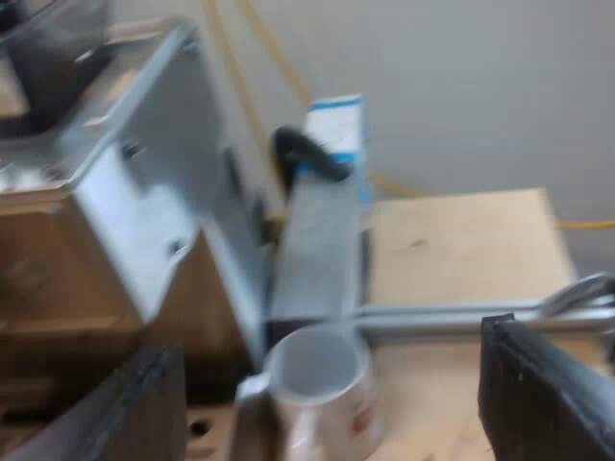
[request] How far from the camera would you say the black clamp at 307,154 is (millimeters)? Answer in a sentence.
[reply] The distance between the lens and the black clamp at 307,154 is 735 mm.
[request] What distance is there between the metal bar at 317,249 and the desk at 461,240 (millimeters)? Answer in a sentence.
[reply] The straight-line distance between the metal bar at 317,249 and the desk at 461,240 is 203 mm.
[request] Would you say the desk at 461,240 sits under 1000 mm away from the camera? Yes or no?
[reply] Yes
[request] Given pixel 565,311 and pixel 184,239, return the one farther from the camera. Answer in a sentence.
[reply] Given pixel 565,311 and pixel 184,239, the farther one from the lens is pixel 565,311.
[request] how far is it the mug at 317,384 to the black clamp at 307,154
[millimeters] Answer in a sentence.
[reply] The direct distance between the mug at 317,384 and the black clamp at 307,154 works out to 332 mm.
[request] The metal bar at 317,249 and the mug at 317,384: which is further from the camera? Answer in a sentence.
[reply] Between the metal bar at 317,249 and the mug at 317,384, the one lying at greater depth is the metal bar.
